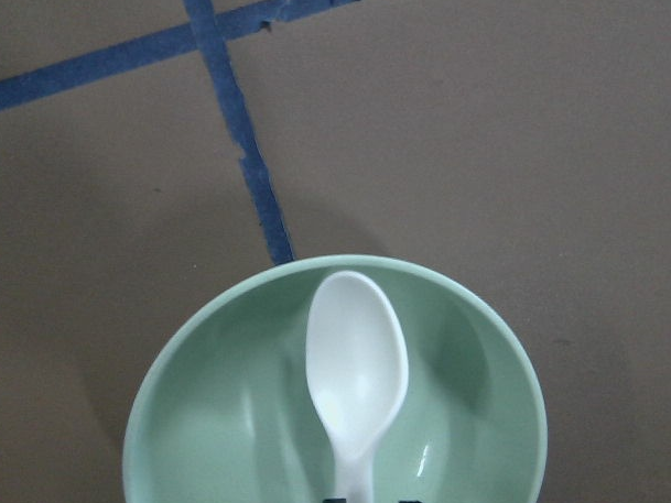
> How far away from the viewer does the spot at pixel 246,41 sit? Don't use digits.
Nineteen centimetres
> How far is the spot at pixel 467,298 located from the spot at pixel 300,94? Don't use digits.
Ten centimetres
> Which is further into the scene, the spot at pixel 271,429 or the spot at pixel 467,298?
The spot at pixel 271,429
